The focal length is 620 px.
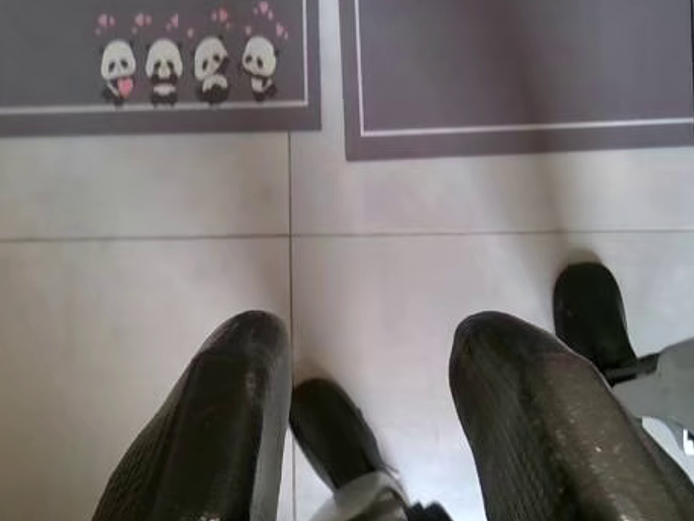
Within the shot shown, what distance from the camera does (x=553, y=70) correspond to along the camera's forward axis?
65.8cm

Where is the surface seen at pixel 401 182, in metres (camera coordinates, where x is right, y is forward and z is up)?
(0.056, 0.651, 0.082)

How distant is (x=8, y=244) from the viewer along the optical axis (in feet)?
2.07

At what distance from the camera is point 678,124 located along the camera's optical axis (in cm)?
66.4

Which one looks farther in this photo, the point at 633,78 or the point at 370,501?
the point at 633,78

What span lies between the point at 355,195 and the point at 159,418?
58.6 cm

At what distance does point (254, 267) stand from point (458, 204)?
0.22 m

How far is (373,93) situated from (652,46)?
0.973 feet

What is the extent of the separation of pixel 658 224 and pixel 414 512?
49.6cm

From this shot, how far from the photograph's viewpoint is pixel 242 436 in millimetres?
63

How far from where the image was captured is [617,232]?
662 mm

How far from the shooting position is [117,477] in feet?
0.21

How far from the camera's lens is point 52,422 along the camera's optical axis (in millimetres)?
625

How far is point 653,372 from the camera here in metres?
0.50

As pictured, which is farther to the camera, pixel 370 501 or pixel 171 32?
pixel 171 32

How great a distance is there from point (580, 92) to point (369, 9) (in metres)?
0.24

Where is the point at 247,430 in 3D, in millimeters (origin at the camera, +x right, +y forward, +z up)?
(-11, 64, -18)

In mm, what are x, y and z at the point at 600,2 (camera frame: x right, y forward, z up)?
(264, 660, 269)

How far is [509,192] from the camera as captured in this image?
65.6cm

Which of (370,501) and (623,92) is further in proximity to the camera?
(623,92)

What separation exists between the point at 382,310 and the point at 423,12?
312mm
